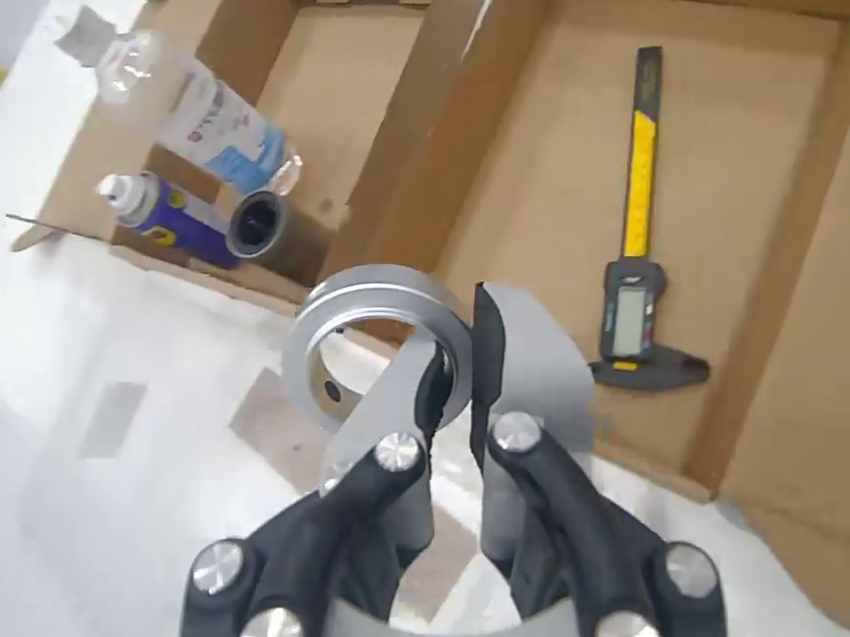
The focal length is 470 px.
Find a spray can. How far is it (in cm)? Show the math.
Position in the image: (175, 219)
Edge pixels: (158, 243), (184, 190)
Span in the image = √((184 − 158)² + (243 − 190)²) = 59 px
True span ≈ 4.3 cm
Depth = focal length × true span ÷ span in the image = 470 × 4.3 ÷ 59 = 34.3 cm
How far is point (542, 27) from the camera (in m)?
0.357
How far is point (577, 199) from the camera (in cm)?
31.8
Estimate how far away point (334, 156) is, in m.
0.398
